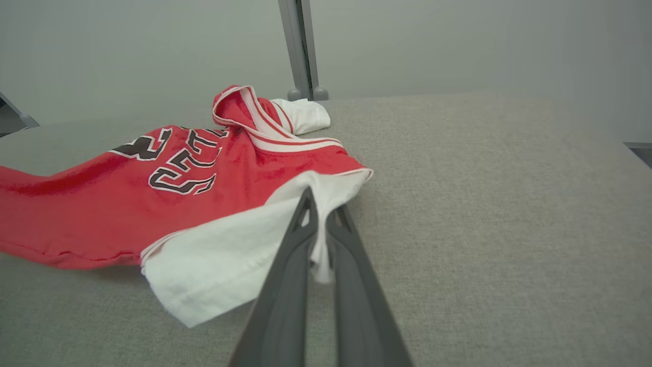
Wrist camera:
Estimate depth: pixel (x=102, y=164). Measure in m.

0.237 m.

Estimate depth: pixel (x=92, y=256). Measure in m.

0.192 m.

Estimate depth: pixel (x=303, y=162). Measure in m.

0.234 m.

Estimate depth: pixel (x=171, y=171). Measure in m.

0.242 m.

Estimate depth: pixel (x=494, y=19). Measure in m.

0.499 m.

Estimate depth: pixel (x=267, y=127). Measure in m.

0.269 m.

